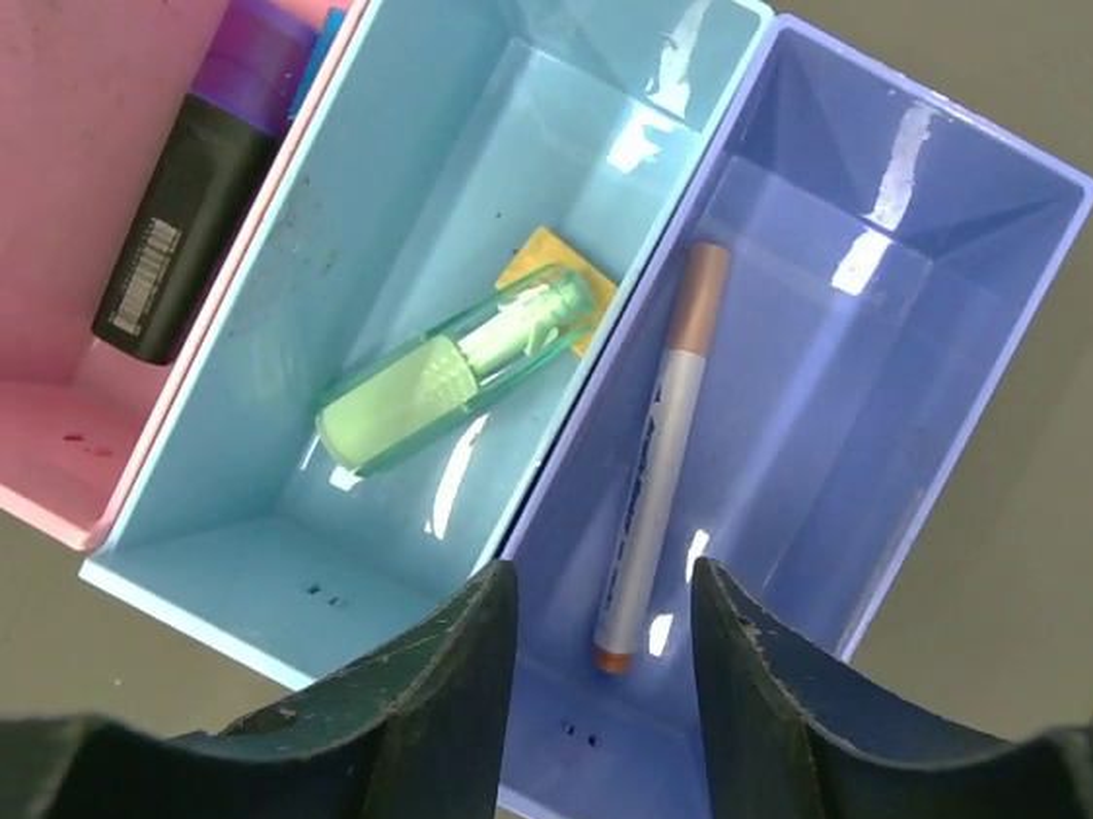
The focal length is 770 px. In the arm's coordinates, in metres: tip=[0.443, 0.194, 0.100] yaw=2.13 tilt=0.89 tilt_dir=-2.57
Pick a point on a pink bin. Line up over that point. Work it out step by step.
Pink bin: at (98, 76)
Going straight down, the gripper lands at: (610, 545)
Error right in the picture ≈ -0.127 m
Error up in the picture ≈ 0.118 m
Picture right, in the arm's axes = (cos(yaw), sin(yaw)) = (cos(2.13), sin(2.13)) = (-0.531, 0.848)
Picture up, in the arm's axes = (-sin(yaw), cos(yaw)) = (-0.848, -0.531)
Move = error right · picture right + error up · picture up = -0.127 · (-0.531, 0.848) + 0.118 · (-0.848, -0.531) = (-0.033, -0.170) m
Target = tip + move = (0.443, 0.194) + (-0.033, -0.170) = (0.410, 0.024) m
Length of the move = √((-0.033)² + (-0.170)²) = 0.173 m
Already lined up (within 0.02 m)? 0.173 ≥ 0.02, so no
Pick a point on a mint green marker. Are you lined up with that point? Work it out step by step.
Mint green marker: at (438, 378)
Going straight down, the gripper lands at: (610, 545)
Error right in the picture ≈ -0.045 m
Error up in the picture ≈ 0.046 m
Picture right, in the arm's axes = (cos(yaw), sin(yaw)) = (cos(2.13), sin(2.13)) = (-0.531, 0.848)
Picture up, in the arm's axes = (-sin(yaw), cos(yaw)) = (-0.848, -0.531)
Move = error right · picture right + error up · picture up = -0.045 · (-0.531, 0.848) + 0.046 · (-0.848, -0.531) = (-0.015, -0.063) m
Target = tip + move = (0.443, 0.194) + (-0.015, -0.063) = (0.428, 0.131) m
Length of the move = √((-0.015)² + (-0.063)²) = 0.065 m
Lined up (within 0.02 m)? 0.065 ≥ 0.02, so no
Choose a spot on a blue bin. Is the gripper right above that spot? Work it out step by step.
Blue bin: at (897, 232)
Going straight down, the gripper lands at: (610, 545)
Error right in the picture ≈ 0.080 m
Error up in the picture ≈ 0.089 m
Picture right, in the arm's axes = (cos(yaw), sin(yaw)) = (cos(2.13), sin(2.13)) = (-0.531, 0.848)
Picture up, in the arm's axes = (-sin(yaw), cos(yaw)) = (-0.848, -0.531)
Move = error right · picture right + error up · picture up = 0.080 · (-0.531, 0.848) + 0.089 · (-0.848, -0.531) = (-0.118, 0.021) m
Target = tip + move = (0.443, 0.194) + (-0.118, 0.021) = (0.325, 0.215) m
Length of the move = √((-0.118)² + 0.021²) = 0.120 m
Lined up (within 0.02 m)? 0.120 ≥ 0.02, so no
